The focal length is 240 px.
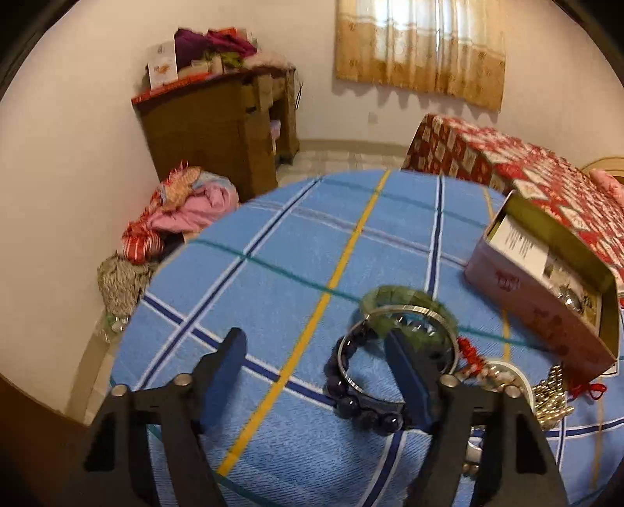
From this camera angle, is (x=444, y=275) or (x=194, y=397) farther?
(x=444, y=275)

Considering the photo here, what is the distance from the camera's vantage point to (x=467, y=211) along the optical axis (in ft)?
0.835

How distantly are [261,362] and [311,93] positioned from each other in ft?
6.946

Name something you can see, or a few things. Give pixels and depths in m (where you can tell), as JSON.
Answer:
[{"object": "bangles", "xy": [406, 332]}, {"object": "blue tabletop", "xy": [273, 273], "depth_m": 0.192}]

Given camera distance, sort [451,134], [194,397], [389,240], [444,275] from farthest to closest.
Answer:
[451,134] → [389,240] → [444,275] → [194,397]

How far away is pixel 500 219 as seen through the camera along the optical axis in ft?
0.753

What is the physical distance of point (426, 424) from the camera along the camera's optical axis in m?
0.060

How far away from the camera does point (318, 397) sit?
12.8 cm

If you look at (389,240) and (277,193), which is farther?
(277,193)

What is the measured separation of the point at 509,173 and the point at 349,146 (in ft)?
5.732

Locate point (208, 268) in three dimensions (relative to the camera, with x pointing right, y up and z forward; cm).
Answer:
(-9.1, 0.0, 19.3)

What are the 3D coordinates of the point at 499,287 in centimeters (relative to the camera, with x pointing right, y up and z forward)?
(15.8, -1.6, 16.0)

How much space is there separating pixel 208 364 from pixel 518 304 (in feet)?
0.738

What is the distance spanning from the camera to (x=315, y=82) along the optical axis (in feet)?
5.025

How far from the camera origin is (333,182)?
0.289 meters

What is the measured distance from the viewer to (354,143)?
6.288 ft

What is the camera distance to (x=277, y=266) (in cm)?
19.6

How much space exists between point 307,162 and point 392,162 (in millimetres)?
728
